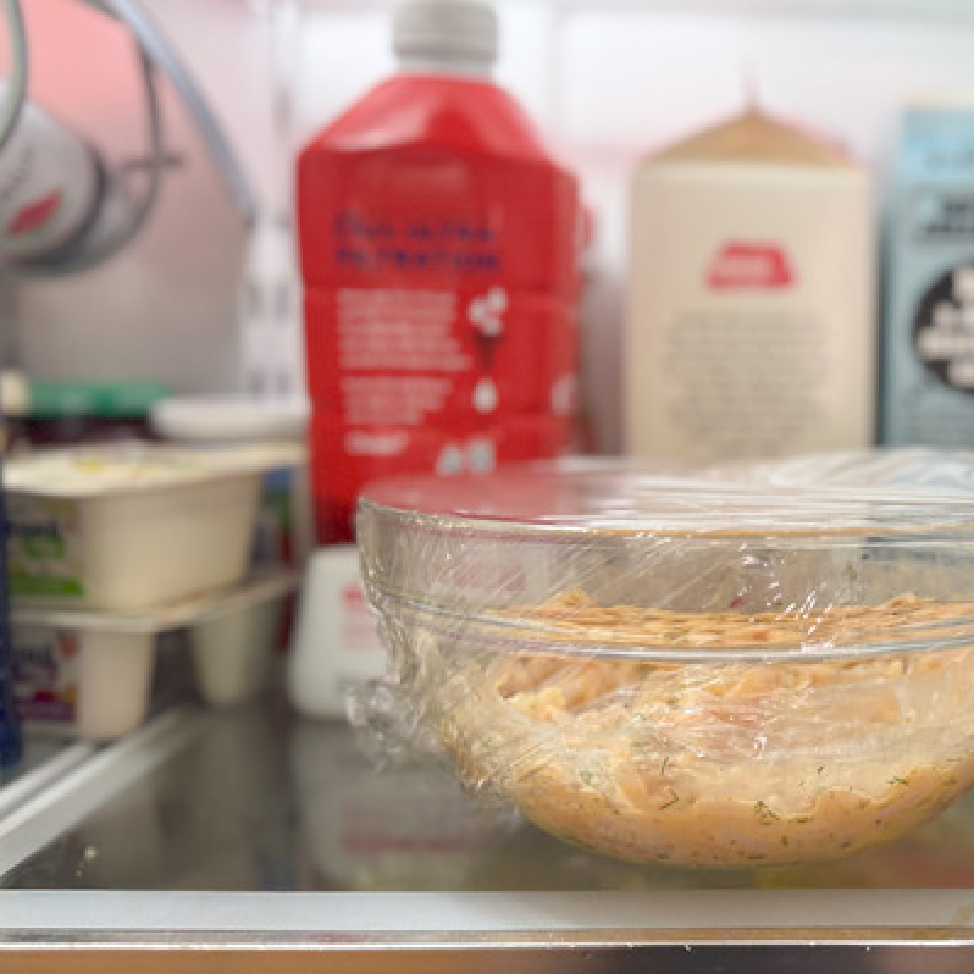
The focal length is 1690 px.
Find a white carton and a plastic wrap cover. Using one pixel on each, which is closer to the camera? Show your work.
White carton: at (750, 299), depth ~ 72.7 cm
Plastic wrap cover: at (731, 640), depth ~ 47.3 cm
Comparison: 47.3 < 72.7
Closer: plastic wrap cover
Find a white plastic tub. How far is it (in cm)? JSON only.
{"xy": [135, 648], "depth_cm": 63.0}
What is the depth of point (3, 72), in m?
0.642
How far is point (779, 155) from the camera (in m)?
0.732
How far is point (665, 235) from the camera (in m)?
0.725
